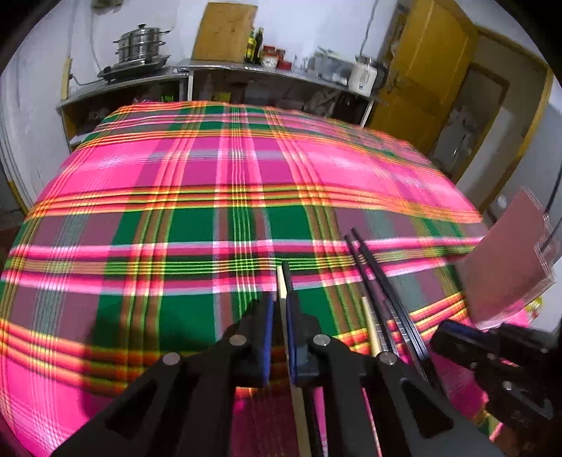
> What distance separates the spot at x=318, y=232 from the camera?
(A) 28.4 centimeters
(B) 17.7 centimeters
B
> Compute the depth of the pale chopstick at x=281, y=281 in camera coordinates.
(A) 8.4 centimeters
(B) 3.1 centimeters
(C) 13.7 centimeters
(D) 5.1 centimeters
C
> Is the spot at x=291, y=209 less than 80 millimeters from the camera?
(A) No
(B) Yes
A
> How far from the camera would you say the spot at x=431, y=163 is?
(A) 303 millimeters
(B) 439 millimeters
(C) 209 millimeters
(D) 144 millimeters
B
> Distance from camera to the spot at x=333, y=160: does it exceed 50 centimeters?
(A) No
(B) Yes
A
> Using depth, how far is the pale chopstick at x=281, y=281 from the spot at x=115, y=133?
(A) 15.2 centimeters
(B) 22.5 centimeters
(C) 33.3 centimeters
C
